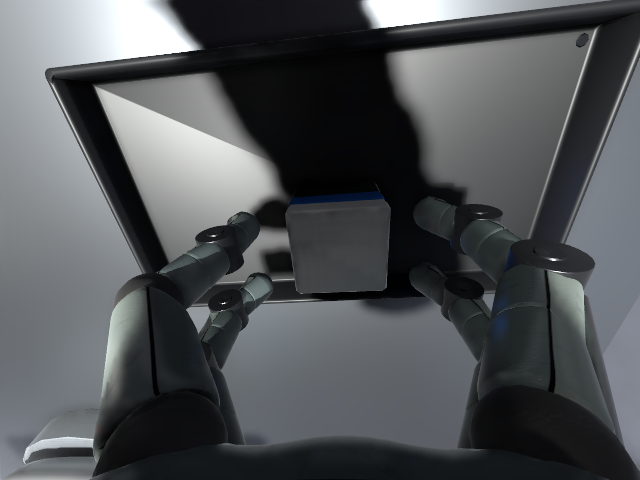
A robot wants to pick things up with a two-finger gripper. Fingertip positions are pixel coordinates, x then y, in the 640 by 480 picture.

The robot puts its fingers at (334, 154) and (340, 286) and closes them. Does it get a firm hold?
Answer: Yes

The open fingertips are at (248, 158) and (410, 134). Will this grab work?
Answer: No

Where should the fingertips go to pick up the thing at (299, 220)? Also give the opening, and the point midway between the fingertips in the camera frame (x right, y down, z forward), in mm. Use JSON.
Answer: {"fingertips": [[278, 232], [398, 225]], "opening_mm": 73, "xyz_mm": [11, -7, 156]}

